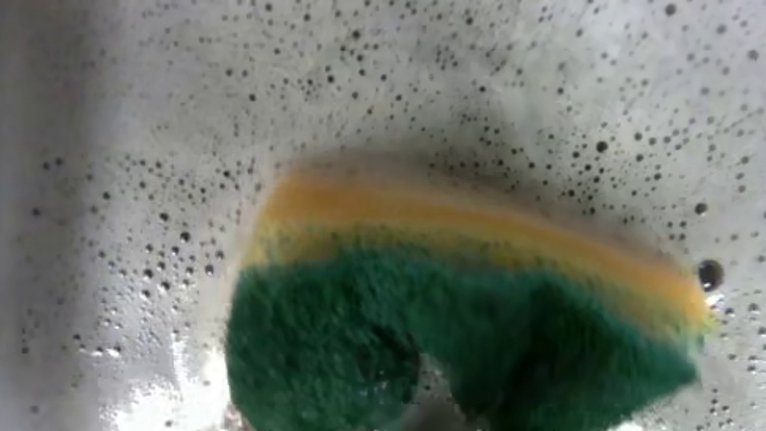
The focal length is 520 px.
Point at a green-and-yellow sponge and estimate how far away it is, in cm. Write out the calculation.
Position in the image: (452, 333)
Edge pixels: (233, 299), (674, 391)
Span in the image = sqrt((674 - 233)**2 + (391 - 299)**2) = 450 px
Actual span ~ 7.3 cm
Distance from the camera = focal length * actual span / span in the image = 520 * 7.3 / 450 = 8.4 cm
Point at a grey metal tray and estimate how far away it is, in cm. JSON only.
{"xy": [106, 158], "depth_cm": 9.0}
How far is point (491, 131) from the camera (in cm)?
8.6
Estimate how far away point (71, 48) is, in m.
0.086
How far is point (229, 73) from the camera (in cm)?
8.7
